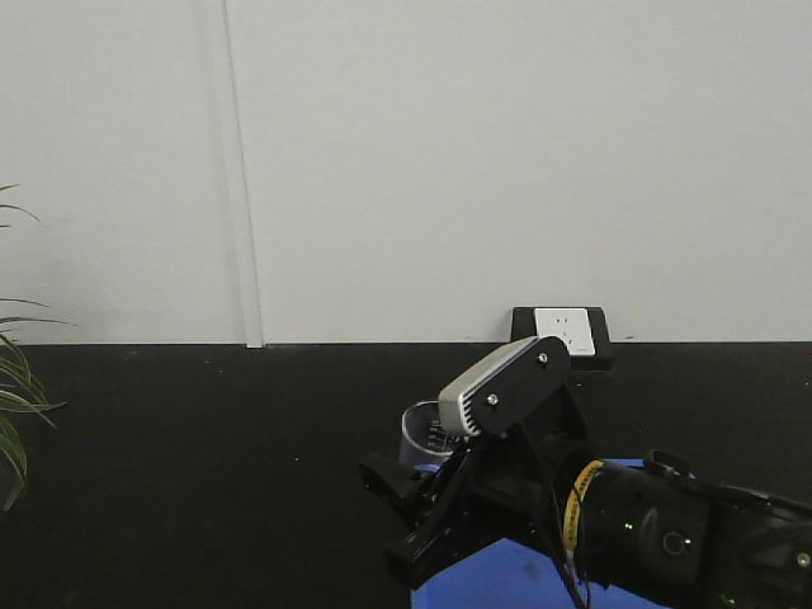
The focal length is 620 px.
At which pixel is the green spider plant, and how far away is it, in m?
(18, 374), 0.858 m
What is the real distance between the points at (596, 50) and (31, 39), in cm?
78.5
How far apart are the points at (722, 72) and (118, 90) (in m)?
0.87
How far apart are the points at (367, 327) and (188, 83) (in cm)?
46.4
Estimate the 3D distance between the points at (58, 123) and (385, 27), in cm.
49.4
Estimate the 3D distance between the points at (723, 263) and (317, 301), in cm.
66.6
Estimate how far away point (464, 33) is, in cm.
86.8
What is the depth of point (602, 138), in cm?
93.4
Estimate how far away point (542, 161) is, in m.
0.94
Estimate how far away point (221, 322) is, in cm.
105.1
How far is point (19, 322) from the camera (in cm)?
104.9
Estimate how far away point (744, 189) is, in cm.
96.0
